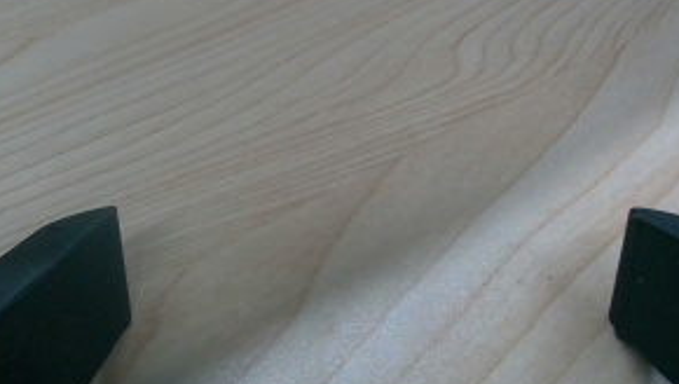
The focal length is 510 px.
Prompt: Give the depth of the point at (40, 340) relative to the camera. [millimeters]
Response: The camera is 67 mm from the point at (40, 340).

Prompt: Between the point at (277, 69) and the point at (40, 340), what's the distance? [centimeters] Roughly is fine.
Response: 12 cm or so.

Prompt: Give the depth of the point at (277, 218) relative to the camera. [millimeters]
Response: Estimated at 128 mm.

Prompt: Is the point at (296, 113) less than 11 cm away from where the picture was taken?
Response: no

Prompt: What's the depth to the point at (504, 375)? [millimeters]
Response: The camera is 105 mm from the point at (504, 375).

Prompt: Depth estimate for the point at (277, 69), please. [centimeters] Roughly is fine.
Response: It's about 16 cm away.

